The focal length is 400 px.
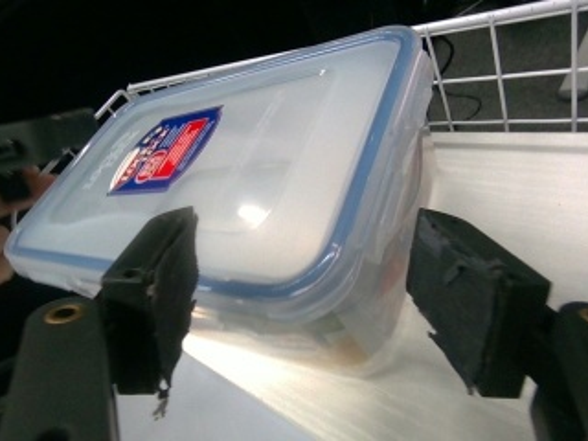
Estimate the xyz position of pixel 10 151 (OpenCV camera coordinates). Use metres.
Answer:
(-0.156, -0.038, 0.207)

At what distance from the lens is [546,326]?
0.231 ft

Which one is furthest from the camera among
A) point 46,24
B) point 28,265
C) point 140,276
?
point 46,24

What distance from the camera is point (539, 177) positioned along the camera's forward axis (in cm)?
16.9

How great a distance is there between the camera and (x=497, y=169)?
180 millimetres

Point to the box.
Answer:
[261,166]

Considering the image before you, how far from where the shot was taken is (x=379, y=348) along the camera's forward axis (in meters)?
0.147

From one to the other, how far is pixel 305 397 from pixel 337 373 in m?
0.015

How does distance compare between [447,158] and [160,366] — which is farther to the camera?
[447,158]

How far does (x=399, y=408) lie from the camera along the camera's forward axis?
0.437 ft

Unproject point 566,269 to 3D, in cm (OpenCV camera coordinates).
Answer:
(9.5, 1.7, 14.6)

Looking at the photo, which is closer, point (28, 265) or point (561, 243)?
point (561, 243)

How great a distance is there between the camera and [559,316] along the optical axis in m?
0.067

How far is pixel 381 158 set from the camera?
131 mm

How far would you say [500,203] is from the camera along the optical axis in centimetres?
17.0

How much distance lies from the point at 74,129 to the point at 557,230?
25.8 centimetres

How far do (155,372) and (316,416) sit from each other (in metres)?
0.088
